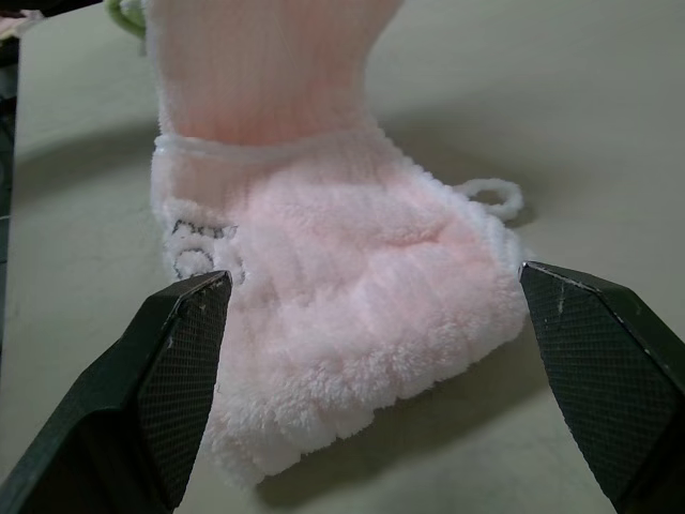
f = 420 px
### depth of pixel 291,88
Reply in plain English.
Pixel 291,88 sits 21.6 cm from the camera.

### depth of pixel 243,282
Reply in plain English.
Pixel 243,282 sits 15.7 cm from the camera.

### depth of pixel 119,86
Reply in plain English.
Pixel 119,86 sits 40.8 cm from the camera.

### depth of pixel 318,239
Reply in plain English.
Pixel 318,239 sits 17.0 cm from the camera.

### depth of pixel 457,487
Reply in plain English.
Pixel 457,487 sits 12.5 cm from the camera.

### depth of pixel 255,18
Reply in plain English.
Pixel 255,18 sits 18.8 cm from the camera.

